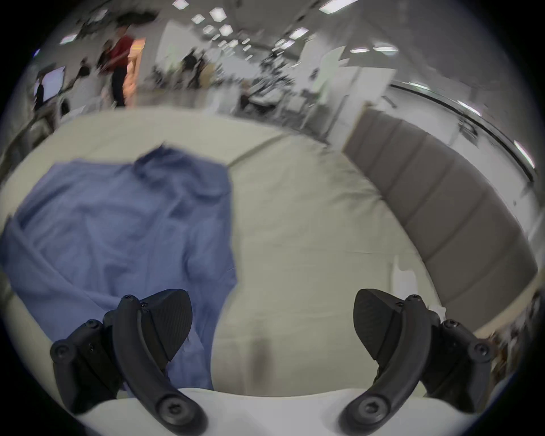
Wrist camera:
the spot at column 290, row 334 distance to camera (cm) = 16.3
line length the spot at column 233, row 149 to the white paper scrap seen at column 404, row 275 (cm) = 56.1
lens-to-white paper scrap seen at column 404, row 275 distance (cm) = 27.3
